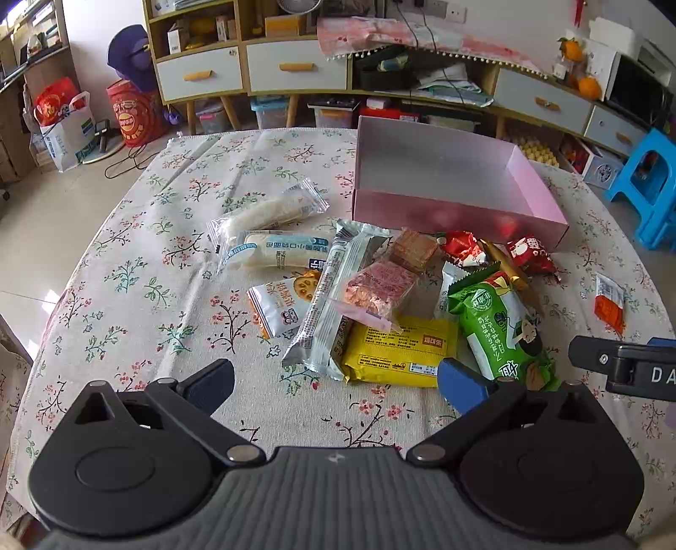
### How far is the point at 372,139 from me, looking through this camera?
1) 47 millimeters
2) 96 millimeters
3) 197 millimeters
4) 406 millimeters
4

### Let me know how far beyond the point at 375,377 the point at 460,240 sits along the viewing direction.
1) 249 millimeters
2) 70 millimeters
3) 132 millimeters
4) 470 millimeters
2

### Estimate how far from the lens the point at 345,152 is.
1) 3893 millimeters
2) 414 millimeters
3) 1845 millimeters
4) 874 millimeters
2

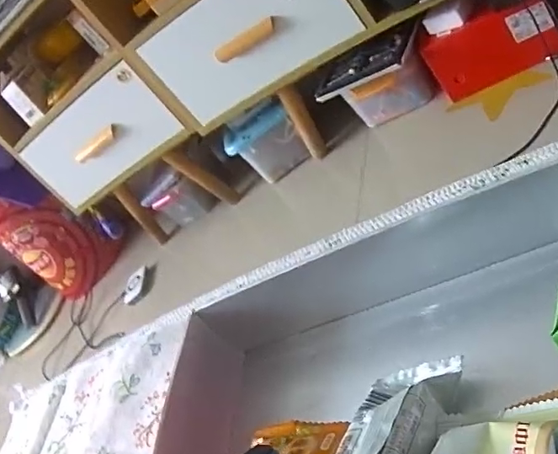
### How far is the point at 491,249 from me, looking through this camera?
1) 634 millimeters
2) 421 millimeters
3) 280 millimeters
3

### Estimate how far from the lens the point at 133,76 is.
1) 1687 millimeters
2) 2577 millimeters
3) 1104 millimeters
3

